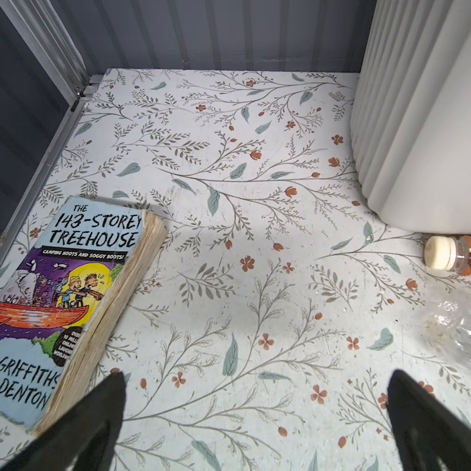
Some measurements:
Suppose the frame were flipped horizontally; would the book then be rightward of the white cap at pixel (441,246)? yes
Which way, left or right in the image, would the book be shoved if the white cap at pixel (441,246) were pushed straight into it? left
